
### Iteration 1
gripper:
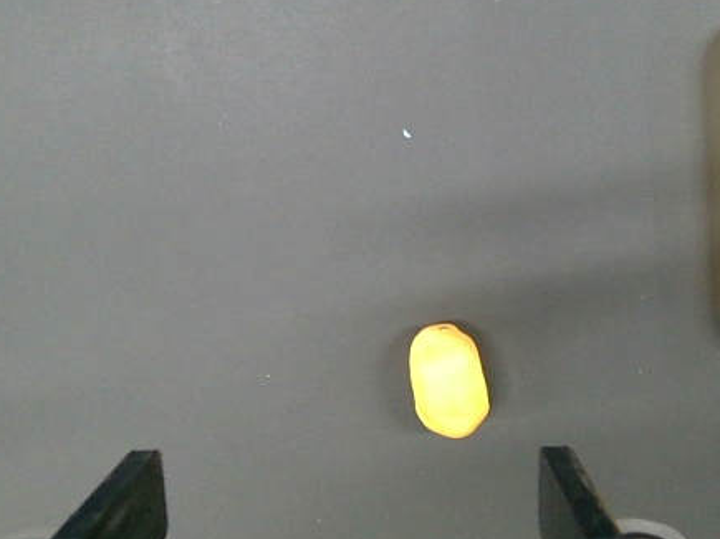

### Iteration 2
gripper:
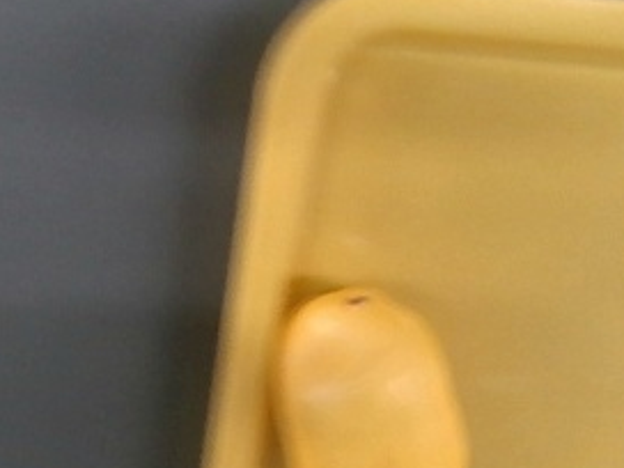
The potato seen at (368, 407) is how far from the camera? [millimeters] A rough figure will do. ~282 millimeters
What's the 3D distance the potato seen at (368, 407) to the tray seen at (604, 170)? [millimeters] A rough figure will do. ~115 millimeters
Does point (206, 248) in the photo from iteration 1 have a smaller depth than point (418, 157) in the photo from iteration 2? no
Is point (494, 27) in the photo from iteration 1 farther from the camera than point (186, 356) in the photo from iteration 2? yes
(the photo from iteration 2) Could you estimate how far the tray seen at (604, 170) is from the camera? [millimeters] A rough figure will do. ~321 millimeters
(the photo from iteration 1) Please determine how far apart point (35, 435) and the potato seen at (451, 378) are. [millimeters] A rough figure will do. ~349 millimeters
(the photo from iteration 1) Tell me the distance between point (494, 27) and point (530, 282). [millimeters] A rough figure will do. ~193 millimeters
